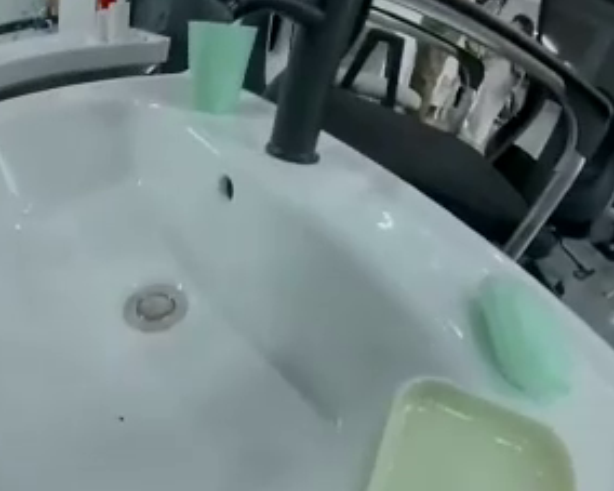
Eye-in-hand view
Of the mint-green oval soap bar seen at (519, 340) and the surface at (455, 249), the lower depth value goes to the mint-green oval soap bar seen at (519, 340).
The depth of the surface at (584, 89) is thirty centimetres.
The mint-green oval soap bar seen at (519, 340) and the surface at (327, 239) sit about fourteen centimetres from each other.
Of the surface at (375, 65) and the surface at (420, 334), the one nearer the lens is the surface at (420, 334).
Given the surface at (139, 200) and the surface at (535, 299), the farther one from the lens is the surface at (139, 200).
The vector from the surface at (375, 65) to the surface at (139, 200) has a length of one hundred six centimetres.
